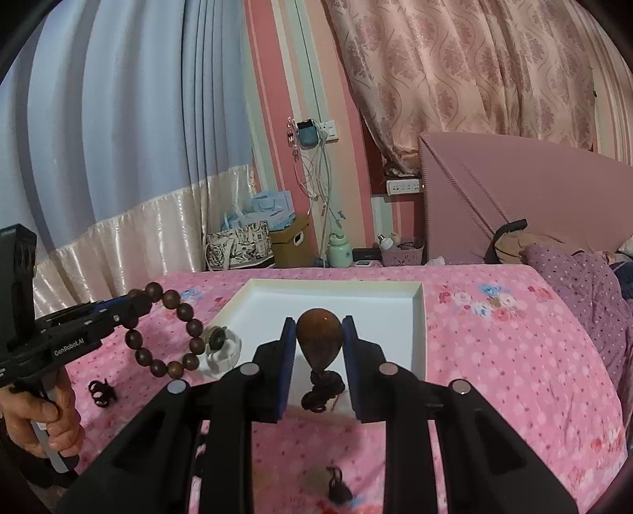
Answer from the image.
Pixel (217, 97) — depth (metres)? 0.79 m, roughly.
does the teardrop pendant at (319, 336) sit further than 0.09 m away from the lens yes
Please report the distance between the lens and pixel (235, 185). [metres] Depth: 1.13 m.
